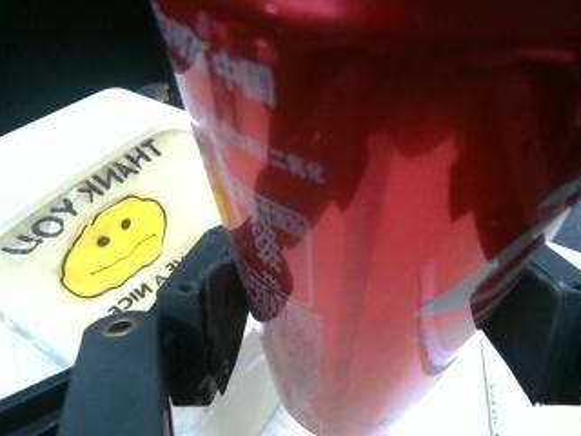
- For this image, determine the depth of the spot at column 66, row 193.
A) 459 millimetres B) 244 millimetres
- B) 244 millimetres
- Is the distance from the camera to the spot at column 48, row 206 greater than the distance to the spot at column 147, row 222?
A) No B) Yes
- A) No
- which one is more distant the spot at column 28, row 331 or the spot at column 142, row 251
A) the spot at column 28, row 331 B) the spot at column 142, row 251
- B) the spot at column 142, row 251
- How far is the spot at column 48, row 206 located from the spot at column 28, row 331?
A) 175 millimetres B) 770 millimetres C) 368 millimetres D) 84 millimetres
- D) 84 millimetres
